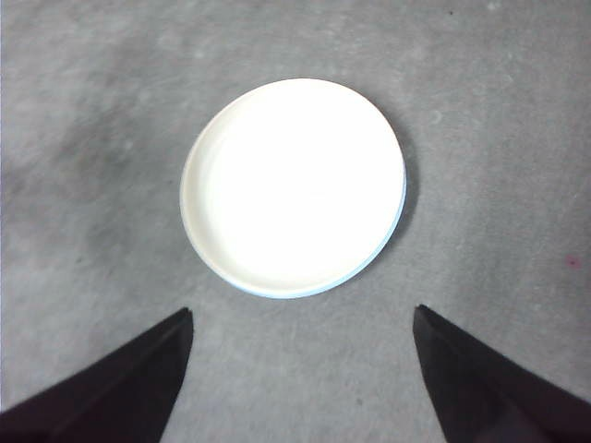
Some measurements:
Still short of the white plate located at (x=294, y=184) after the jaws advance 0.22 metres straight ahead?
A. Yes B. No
A
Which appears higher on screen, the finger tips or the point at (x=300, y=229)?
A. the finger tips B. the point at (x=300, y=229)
B
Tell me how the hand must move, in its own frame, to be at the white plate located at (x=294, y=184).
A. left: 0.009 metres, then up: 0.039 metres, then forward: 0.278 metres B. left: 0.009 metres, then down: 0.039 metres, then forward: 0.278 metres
B
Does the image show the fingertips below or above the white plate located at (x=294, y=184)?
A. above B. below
B
